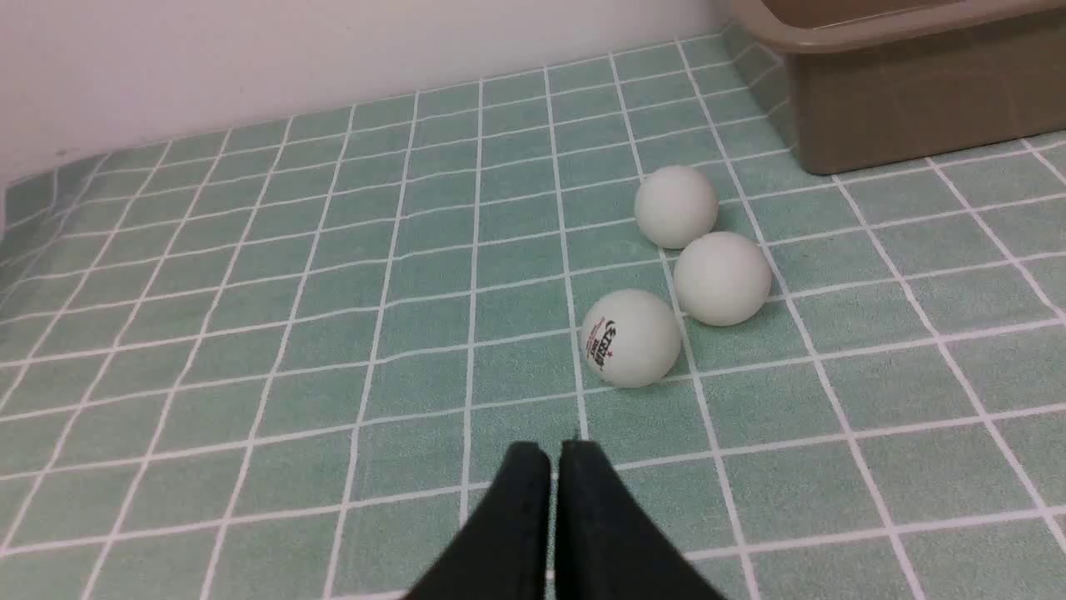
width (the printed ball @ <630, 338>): 0.040 m
